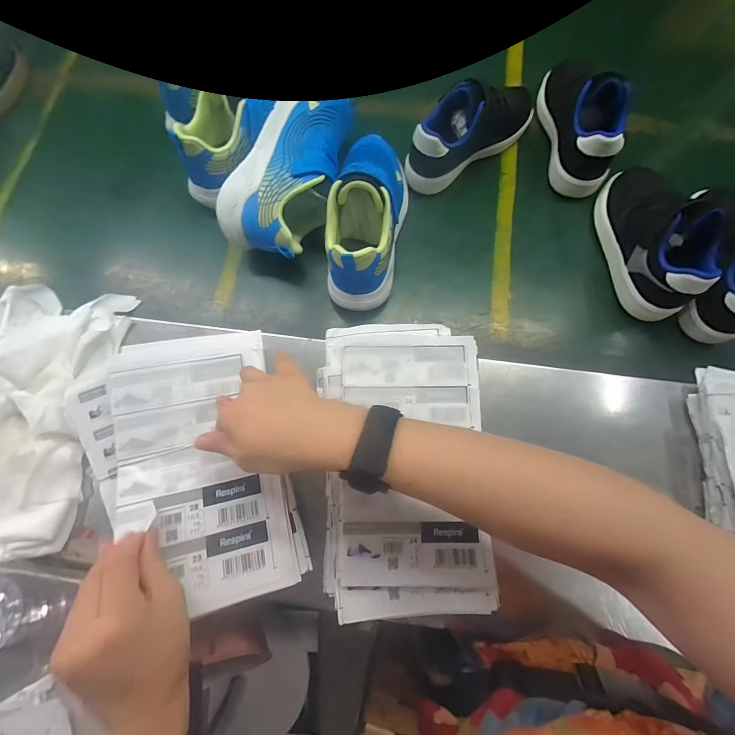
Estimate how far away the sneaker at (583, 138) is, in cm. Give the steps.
Edges: (576, 59), (576, 199)
Physical span across the line of sight ≈ 17.9 cm
Span in pixels = 199 - 59 = 140 px
Focal length ≈ 340 px
Depth = focal length · physical span / span in pixels = 340 · 17.9 / 140 = 43.5 cm
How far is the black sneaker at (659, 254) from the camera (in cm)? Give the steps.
Edges: (647, 167), (647, 322)
Physical span across the line of sight ≈ 17.6 cm
Span in pixels = 322 - 167 = 155 px
Depth = focal length · physical span / span in pixels = 340 · 17.6 / 155 = 38.6 cm
